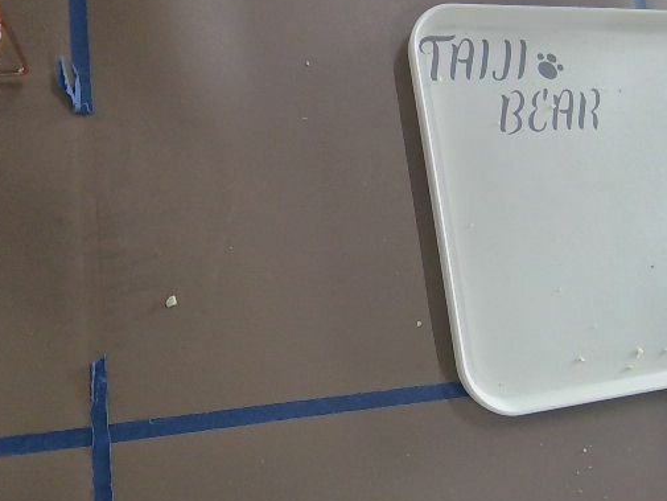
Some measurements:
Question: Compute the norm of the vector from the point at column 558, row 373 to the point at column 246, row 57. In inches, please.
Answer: about 10.9 in

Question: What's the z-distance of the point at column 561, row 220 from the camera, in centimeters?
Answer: about 41.4 cm

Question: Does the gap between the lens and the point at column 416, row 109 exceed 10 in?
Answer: yes

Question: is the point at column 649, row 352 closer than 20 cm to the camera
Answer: no

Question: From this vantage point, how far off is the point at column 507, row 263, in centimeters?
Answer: about 39.7 cm

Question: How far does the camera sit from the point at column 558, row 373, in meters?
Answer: about 0.391 m

